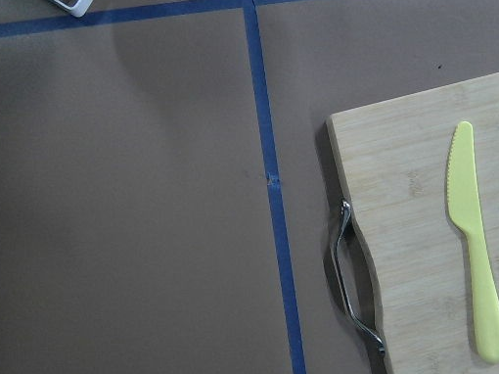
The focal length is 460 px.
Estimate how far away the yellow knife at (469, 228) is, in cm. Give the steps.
Physical size: about 17.0 cm
Edges: (454, 133), (492, 363)
Size in the image = sqrt((492 - 454)^2 + (363 - 133)^2) = 233 px
Depth = focal length * physical size / size in the image = 460 * 17.0 / 233 = 33.6 cm
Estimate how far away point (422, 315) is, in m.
0.333
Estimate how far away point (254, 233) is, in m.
0.339
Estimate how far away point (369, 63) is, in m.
0.342
